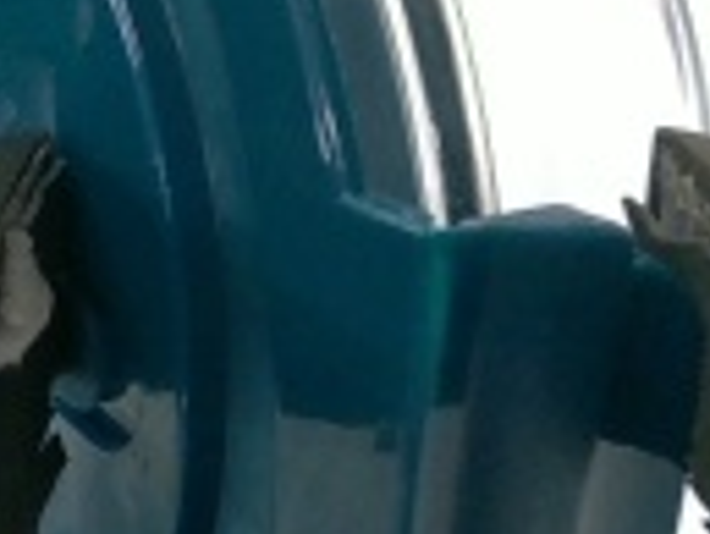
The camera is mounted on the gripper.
Measured from the camera, the clip at x=520, y=382 is 3.0 in away.
Measured from the camera, the spot at x=448, y=382 is 2.9 in away.
Measured from the camera, the spot at x=465, y=316 is 2.8 in away.
Measured from the camera, the spot at x=327, y=426 is 3.2 in away.
Measured from the camera, the spot at x=145, y=228 is 3.5 in away.
Measured from the camera, the spot at x=85, y=30 is 3.6 in away.
The spot at x=564, y=255 has a depth from the camera of 2.9 in.
The estimated depth of the spot at x=283, y=162 from the camera is 3.1 in.
